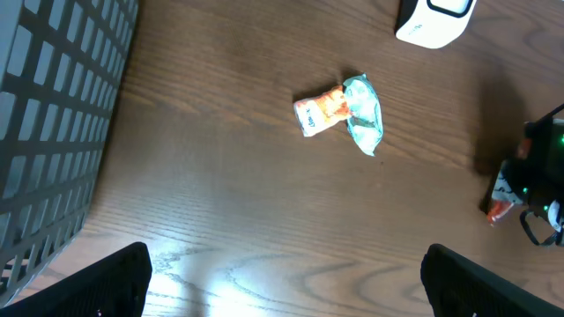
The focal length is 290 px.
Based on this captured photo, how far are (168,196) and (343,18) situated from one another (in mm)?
371

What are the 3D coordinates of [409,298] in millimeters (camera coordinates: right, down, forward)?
(210, 234, 477)

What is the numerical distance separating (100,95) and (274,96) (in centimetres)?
22.1

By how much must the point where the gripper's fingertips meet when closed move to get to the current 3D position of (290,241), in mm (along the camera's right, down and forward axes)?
(10, 91, 336)

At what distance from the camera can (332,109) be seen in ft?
1.315

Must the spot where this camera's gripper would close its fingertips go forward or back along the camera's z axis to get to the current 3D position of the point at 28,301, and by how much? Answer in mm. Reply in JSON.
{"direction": "back", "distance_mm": 36}

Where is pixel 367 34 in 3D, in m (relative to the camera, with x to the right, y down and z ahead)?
(0.132, -0.197, 0.450)

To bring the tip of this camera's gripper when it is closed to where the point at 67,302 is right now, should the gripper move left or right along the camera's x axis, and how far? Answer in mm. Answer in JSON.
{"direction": "left", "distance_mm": 47}

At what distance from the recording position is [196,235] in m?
0.401

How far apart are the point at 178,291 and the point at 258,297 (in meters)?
0.114

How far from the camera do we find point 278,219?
426mm

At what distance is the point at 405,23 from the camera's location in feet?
1.395

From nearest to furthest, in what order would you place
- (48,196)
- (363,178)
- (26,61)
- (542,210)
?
(26,61), (48,196), (542,210), (363,178)

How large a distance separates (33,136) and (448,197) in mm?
545

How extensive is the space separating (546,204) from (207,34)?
1.587 ft

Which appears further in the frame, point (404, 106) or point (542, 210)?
point (404, 106)

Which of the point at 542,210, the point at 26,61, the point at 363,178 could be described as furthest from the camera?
the point at 363,178

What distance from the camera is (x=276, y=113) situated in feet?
1.385

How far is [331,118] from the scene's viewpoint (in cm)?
40.4

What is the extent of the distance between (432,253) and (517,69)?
601 millimetres

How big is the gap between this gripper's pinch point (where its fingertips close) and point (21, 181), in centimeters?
18.9

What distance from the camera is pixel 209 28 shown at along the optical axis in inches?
15.71

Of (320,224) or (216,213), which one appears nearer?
(216,213)

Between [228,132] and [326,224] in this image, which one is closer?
[228,132]

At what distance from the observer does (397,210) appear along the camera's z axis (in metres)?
0.469

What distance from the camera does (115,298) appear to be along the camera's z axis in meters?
0.081

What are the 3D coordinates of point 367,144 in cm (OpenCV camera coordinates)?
(12.4, -2.1, 42.5)
